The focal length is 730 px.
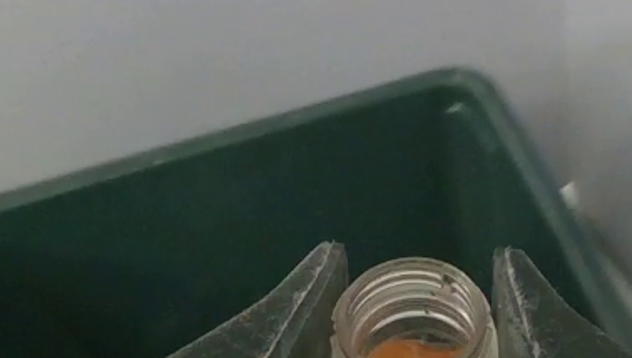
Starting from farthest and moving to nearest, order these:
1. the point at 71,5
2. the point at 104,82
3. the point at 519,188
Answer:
the point at 104,82
the point at 71,5
the point at 519,188

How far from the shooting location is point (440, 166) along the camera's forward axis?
36.7 centimetres

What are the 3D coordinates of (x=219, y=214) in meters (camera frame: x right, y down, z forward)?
(-0.045, 0.018, 0.371)

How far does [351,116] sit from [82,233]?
13.8 cm

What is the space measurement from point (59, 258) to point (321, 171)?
5.18 inches

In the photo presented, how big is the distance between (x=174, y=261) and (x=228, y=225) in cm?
3.6

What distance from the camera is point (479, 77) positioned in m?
0.332

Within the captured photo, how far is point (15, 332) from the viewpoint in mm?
376

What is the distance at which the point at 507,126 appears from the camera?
305mm

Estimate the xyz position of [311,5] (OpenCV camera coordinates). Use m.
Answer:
(-0.001, -0.117, 0.501)

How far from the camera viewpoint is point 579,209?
2.306 feet

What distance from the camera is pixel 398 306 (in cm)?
13.4

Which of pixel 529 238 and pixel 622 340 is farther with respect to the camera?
pixel 529 238

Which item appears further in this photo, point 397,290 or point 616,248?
point 616,248

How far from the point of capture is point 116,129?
51.8 centimetres

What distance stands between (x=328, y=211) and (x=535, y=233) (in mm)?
125

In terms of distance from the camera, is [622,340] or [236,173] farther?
[236,173]

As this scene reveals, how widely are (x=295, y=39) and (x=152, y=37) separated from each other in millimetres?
92

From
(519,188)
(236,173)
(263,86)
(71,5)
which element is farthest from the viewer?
(263,86)

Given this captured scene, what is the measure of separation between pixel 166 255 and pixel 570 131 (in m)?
0.417

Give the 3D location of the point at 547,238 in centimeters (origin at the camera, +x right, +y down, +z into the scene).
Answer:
(9.0, 2.3, 27.2)

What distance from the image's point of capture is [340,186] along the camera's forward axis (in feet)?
1.209

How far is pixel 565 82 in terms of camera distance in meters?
0.612
